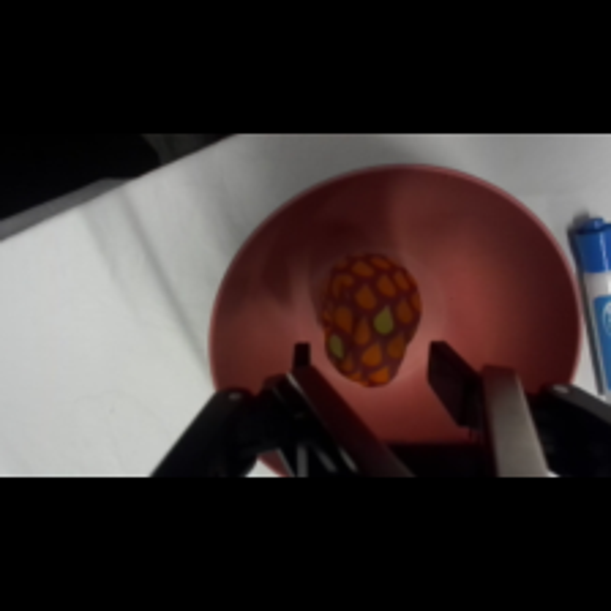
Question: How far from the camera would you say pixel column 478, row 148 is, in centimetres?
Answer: It's 18.2 centimetres away.

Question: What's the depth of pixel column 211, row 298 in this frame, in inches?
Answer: About 8.4 inches from the camera.

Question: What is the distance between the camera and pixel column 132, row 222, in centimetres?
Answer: That's 20.2 centimetres.

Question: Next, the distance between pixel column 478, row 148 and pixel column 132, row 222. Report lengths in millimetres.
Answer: That's roughly 206 millimetres.

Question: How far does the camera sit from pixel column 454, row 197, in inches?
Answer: The depth is 5.8 inches.

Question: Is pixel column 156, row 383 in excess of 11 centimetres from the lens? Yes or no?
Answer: Yes

